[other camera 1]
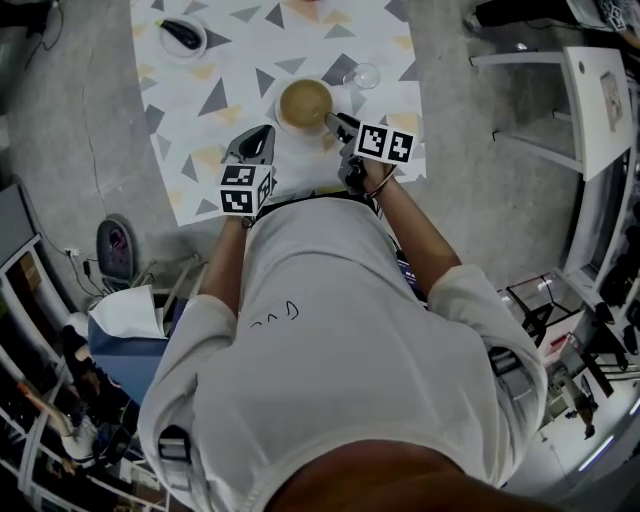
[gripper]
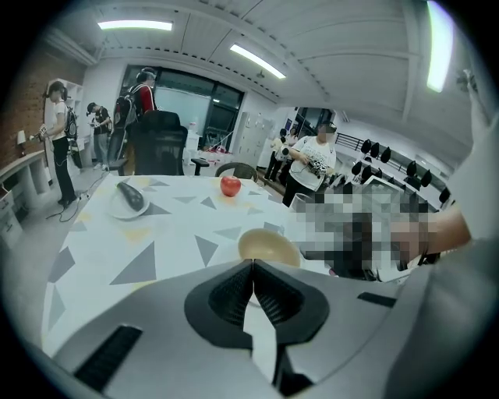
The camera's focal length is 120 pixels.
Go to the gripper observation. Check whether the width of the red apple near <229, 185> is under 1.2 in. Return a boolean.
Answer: false
